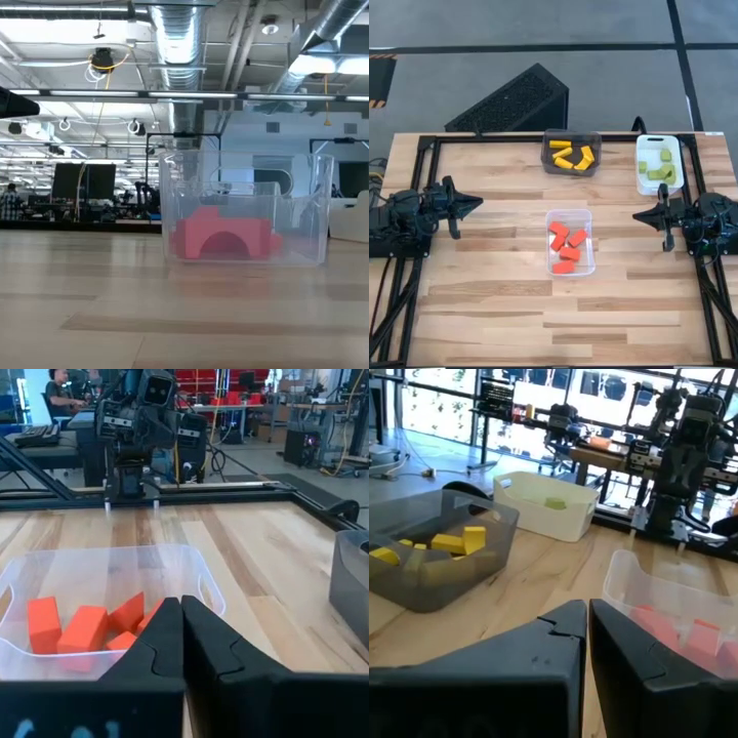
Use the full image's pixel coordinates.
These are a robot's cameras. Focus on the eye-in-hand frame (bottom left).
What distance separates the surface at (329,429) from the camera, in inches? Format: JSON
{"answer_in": 195.4}
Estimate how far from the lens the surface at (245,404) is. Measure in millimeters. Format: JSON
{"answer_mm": 5152}
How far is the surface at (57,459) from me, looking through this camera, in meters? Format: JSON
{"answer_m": 1.064}
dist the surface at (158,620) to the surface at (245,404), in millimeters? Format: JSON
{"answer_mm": 5623}
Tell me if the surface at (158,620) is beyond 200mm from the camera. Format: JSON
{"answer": false}
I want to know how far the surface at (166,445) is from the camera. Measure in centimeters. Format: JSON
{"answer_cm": 50.7}
